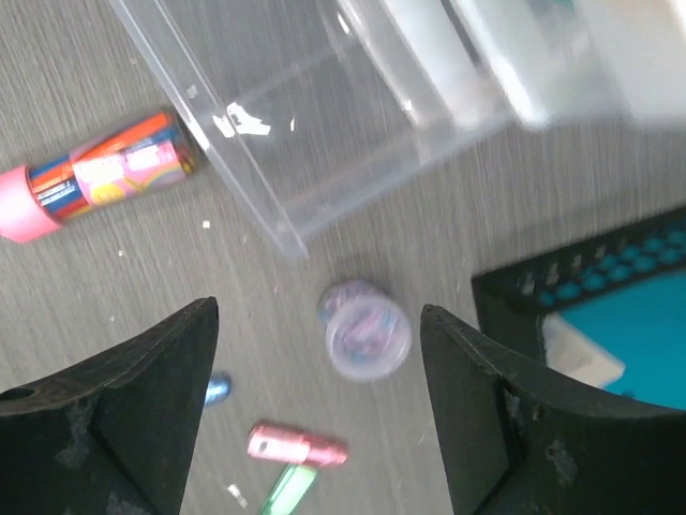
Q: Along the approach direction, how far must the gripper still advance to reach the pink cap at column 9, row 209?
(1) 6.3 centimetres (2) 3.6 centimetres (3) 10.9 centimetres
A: 3
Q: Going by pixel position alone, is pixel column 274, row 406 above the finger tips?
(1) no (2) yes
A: 1
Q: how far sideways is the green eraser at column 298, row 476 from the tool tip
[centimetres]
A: Left: 1.9 centimetres.
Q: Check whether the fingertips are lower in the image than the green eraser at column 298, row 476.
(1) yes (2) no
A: 2
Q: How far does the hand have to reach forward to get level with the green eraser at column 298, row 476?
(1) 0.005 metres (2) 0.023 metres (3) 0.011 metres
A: 2
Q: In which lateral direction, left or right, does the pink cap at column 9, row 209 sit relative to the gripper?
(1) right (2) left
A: 2
